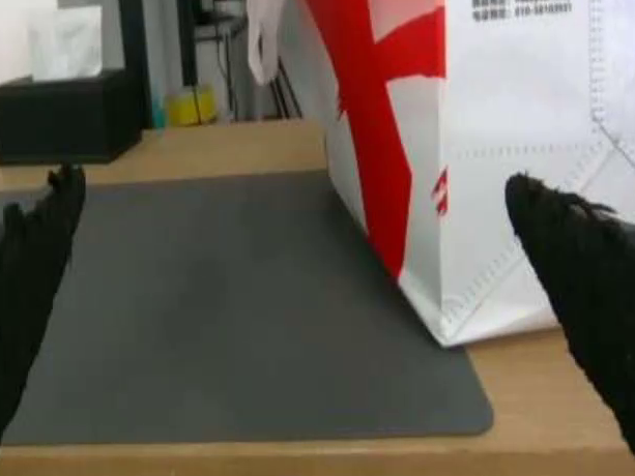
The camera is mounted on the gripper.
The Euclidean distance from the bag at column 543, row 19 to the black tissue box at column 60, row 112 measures 65.0 centimeters.
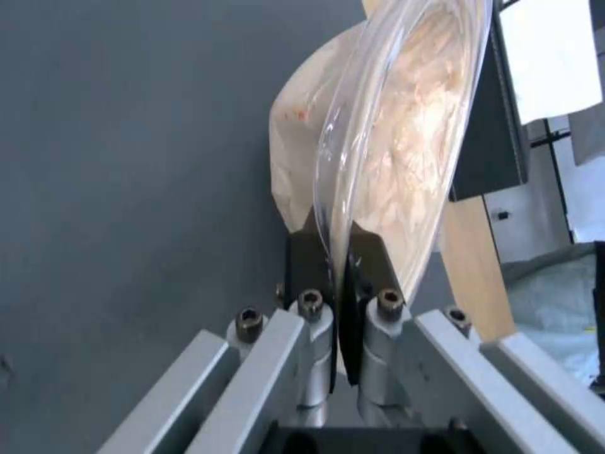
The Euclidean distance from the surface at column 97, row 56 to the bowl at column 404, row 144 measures 15.5 centimeters.
